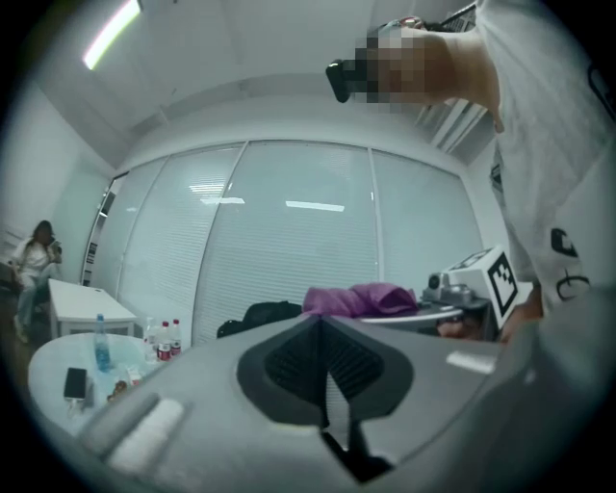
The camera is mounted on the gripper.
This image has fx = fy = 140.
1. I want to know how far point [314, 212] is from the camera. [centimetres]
~94.3 cm
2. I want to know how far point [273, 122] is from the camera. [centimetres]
~123.3 cm
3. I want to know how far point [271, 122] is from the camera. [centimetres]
~123.5 cm
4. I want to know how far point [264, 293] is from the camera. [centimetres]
~78.8 cm
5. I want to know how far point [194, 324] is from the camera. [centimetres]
~70.8 cm
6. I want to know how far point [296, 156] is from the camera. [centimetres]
~109.4 cm
